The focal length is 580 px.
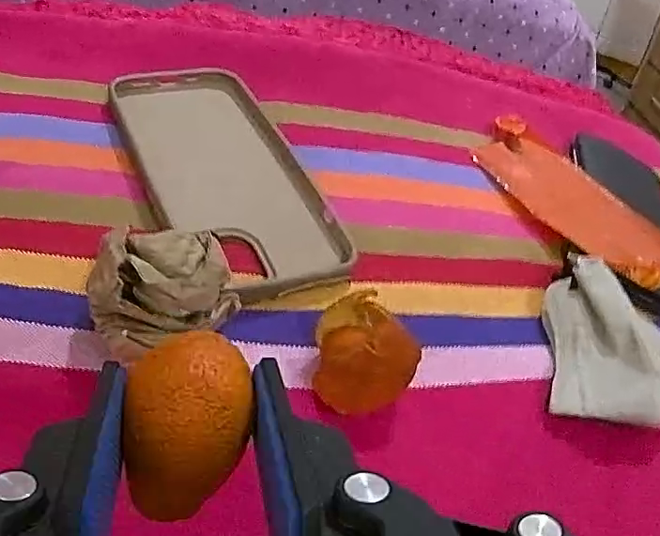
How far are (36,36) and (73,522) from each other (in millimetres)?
309

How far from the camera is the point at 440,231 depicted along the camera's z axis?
281 millimetres

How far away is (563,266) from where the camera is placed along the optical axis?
0.293 meters

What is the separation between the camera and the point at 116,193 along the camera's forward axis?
23.1cm

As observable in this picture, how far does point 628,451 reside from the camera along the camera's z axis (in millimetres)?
217

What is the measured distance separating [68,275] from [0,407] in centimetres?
6.0

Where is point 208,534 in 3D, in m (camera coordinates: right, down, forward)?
(-0.031, 0.076, 0.150)

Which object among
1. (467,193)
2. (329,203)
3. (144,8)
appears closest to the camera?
(329,203)

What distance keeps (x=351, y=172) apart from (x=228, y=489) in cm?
17.7

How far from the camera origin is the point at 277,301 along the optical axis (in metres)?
0.220

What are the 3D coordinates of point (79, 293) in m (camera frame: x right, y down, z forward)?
(-0.088, 0.010, 0.192)

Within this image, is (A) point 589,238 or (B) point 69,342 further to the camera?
(A) point 589,238

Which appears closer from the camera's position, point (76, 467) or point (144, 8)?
point (76, 467)

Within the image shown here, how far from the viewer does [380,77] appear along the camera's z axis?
1.145ft

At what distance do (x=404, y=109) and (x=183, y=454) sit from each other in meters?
0.284

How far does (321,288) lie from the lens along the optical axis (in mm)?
232

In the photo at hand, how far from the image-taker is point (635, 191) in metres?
0.352

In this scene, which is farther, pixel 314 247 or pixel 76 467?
pixel 314 247

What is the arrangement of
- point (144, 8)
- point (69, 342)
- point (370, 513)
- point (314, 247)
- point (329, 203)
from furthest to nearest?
point (144, 8) → point (329, 203) → point (314, 247) → point (69, 342) → point (370, 513)

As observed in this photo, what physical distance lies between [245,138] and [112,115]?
67 mm

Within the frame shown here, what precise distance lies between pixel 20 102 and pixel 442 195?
0.728 ft

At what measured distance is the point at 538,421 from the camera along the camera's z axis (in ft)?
0.706

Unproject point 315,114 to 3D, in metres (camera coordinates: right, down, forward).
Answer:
(-0.006, -0.085, 0.316)
